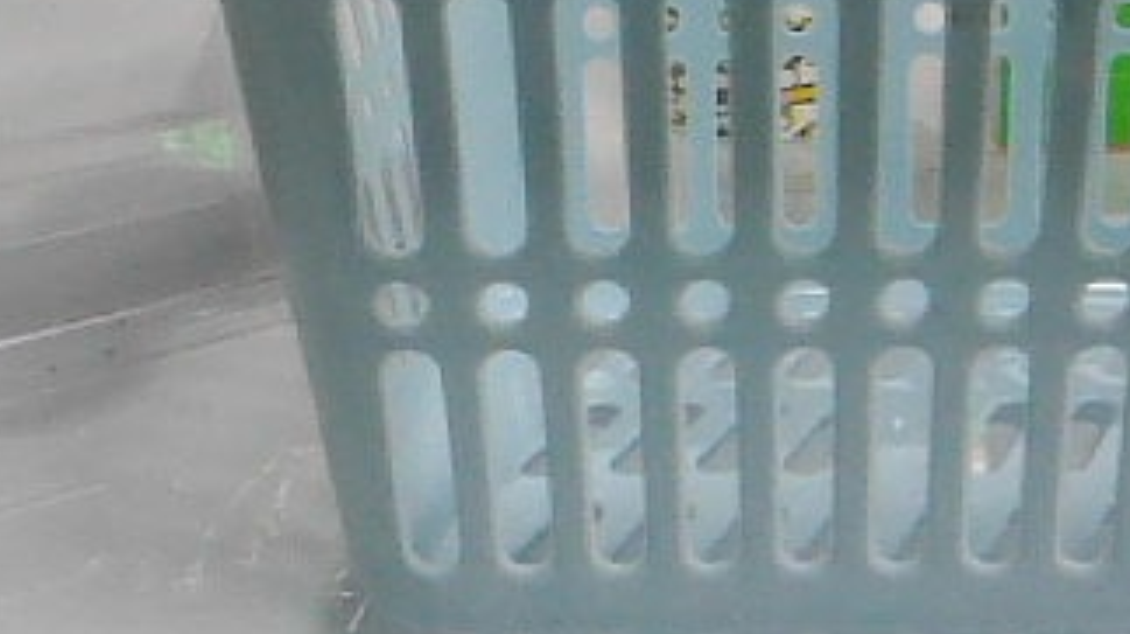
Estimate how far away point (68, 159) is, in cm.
63.8
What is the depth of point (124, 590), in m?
0.395
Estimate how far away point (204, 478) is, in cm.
44.0
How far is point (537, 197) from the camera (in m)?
0.315
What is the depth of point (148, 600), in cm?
39.2
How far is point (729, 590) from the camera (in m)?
0.356
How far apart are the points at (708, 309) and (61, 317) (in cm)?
28.4
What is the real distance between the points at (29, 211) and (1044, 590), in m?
0.410
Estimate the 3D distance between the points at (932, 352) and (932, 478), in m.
0.029
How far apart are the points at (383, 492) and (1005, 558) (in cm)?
12.7
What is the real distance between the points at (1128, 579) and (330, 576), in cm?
18.2
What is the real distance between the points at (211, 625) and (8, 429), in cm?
11.9
